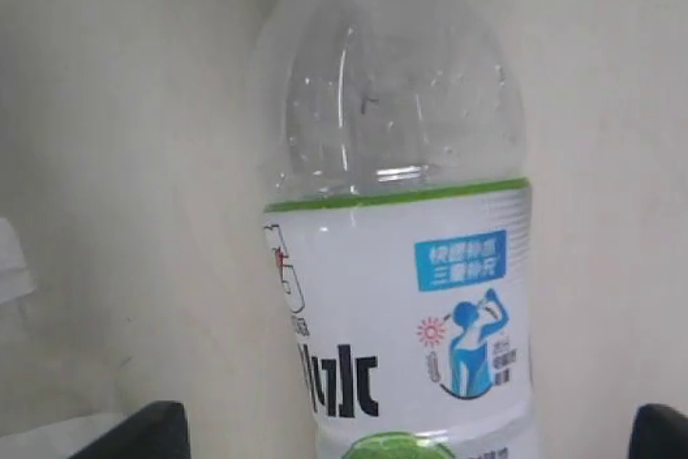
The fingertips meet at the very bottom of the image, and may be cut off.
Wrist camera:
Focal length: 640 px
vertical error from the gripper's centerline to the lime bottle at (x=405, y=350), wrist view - 1cm up
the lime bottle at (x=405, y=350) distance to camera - 14cm
